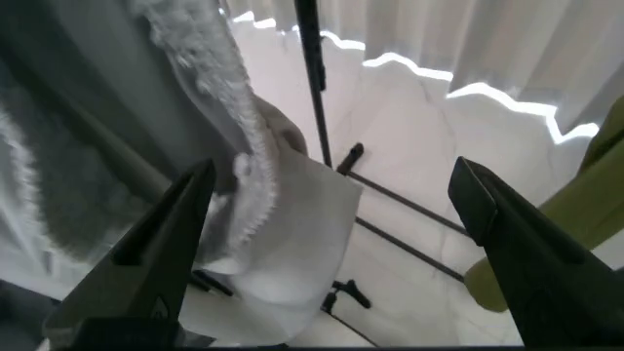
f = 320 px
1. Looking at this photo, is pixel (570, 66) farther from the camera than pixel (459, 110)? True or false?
false
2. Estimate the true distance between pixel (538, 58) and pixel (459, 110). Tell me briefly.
Best guess: 0.30 m.
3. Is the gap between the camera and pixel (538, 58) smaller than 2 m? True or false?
true
